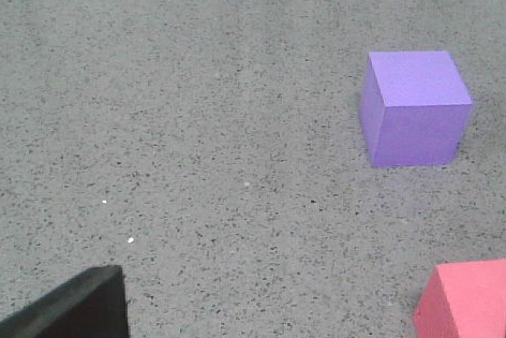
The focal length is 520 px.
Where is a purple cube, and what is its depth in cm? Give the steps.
Location: (415, 105)
Opposite edges: (414, 52), (416, 165)
Size in pixels = √((416 - 414)² + (165 - 52)²) = 113 px
True size ≈ 8.2 cm
Depth = focal length × true size / size in pixels = 520 × 8.2 / 113 = 37.7 cm
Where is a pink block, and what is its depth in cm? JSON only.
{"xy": [460, 314], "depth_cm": 24.9}
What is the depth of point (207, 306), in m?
0.31
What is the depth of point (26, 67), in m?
0.44
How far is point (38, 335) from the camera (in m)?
0.07
